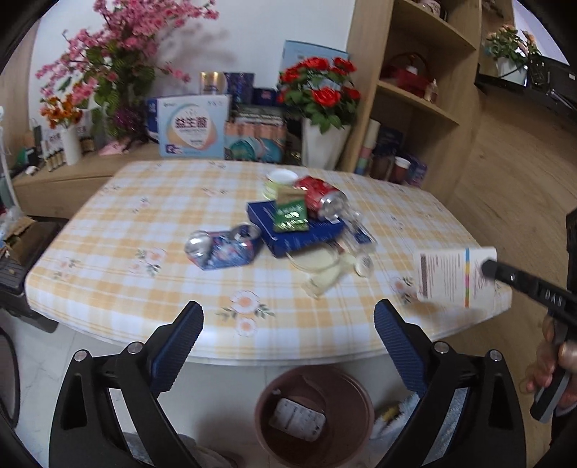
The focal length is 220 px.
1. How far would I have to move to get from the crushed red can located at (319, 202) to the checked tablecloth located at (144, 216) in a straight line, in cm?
Roughly 35.7 centimetres.
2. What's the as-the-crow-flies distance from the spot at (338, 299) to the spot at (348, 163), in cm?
Straight line: 56.5 centimetres.
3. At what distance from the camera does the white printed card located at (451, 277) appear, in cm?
The depth is 19.9 centimetres.
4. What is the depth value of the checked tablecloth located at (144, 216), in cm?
About 39.9 centimetres.
